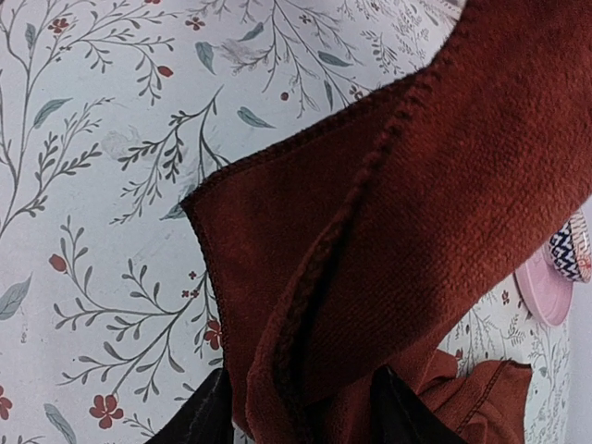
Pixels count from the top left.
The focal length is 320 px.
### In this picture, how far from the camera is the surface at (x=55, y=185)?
13.3 centimeters

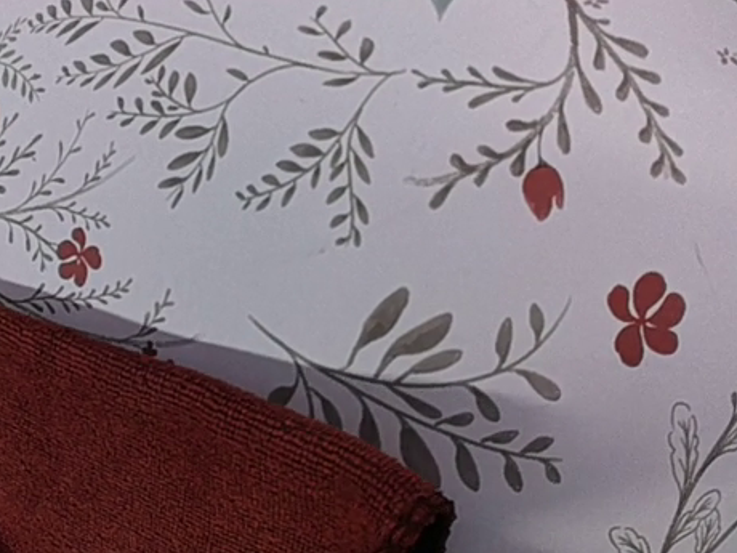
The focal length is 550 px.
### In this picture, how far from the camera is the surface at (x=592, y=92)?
9.8 centimeters

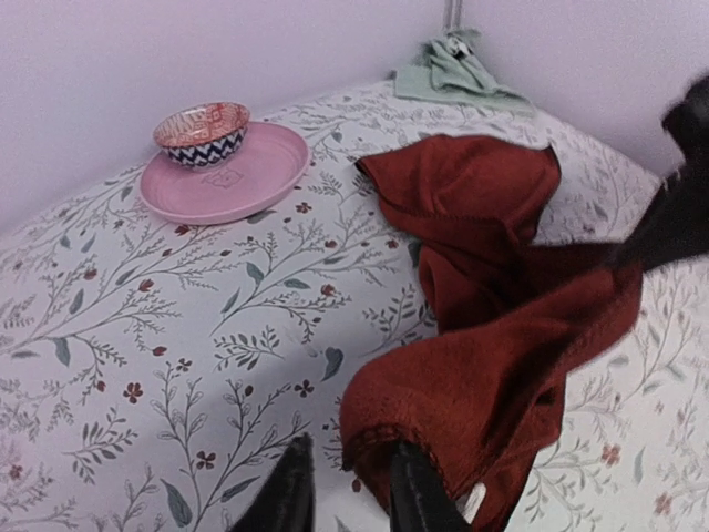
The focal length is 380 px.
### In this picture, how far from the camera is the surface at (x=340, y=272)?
31.9 centimeters

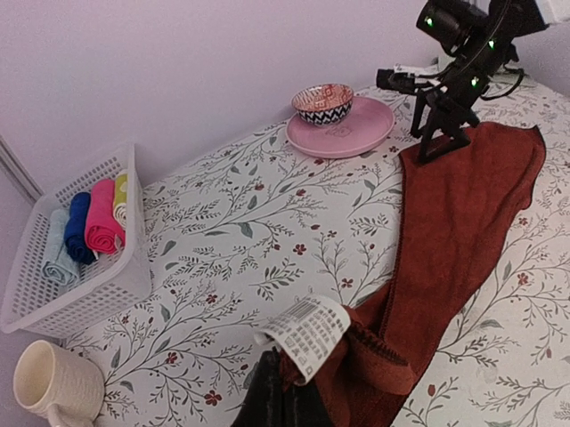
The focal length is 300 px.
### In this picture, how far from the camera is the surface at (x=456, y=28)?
29.4 centimeters

